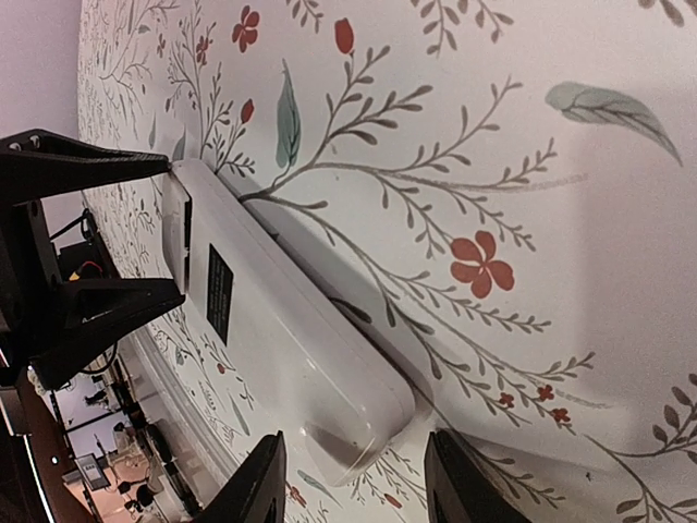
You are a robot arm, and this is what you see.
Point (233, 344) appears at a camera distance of 0.12 meters.
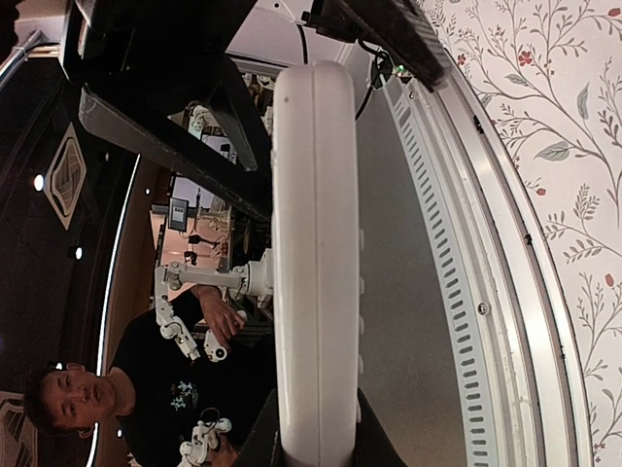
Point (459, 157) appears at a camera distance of 0.31 meters.
